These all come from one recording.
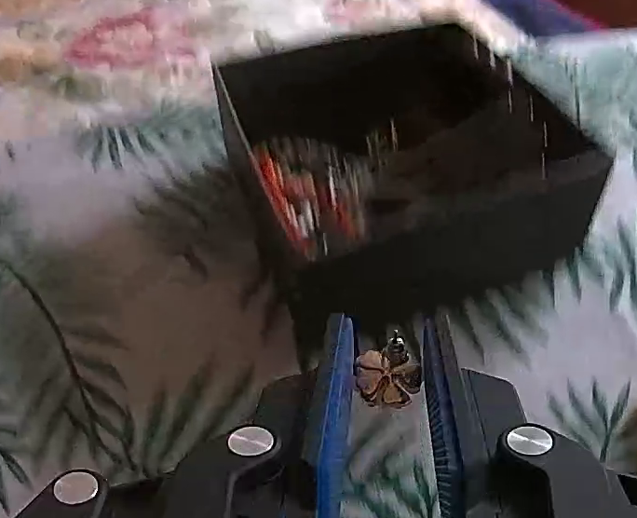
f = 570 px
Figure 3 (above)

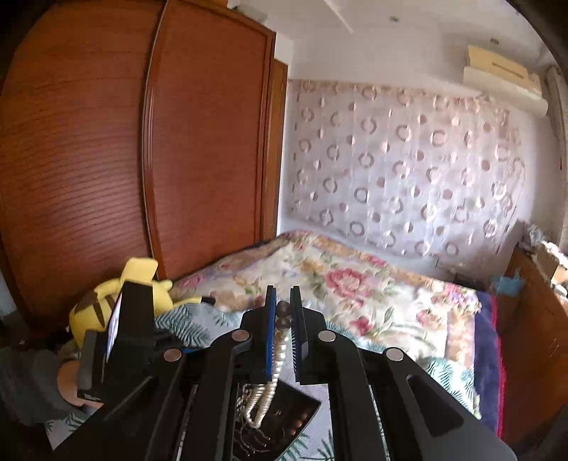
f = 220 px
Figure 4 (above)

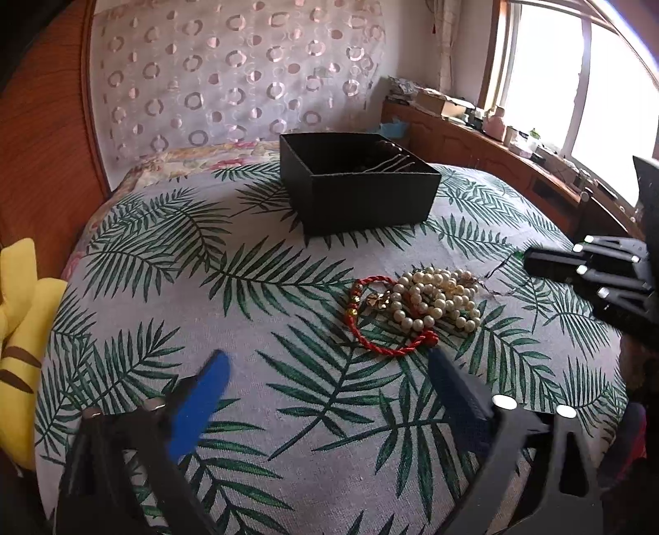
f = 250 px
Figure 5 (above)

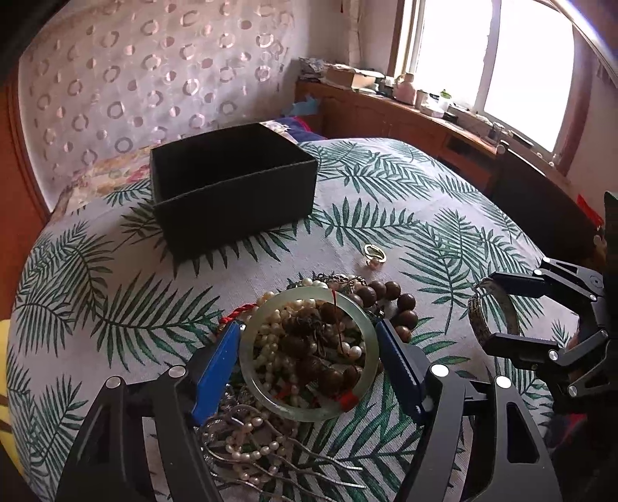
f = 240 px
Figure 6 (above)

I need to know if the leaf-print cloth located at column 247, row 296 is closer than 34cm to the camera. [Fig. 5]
yes
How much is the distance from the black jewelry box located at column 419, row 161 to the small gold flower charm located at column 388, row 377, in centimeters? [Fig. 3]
I'd say 14.5cm.
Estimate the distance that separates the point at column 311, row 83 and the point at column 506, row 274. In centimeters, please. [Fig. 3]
Somewhere around 12.9cm.
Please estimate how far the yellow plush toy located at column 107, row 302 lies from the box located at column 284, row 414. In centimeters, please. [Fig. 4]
Around 62.1cm.
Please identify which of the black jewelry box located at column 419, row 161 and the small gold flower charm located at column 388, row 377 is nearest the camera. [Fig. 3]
The small gold flower charm, it seems.
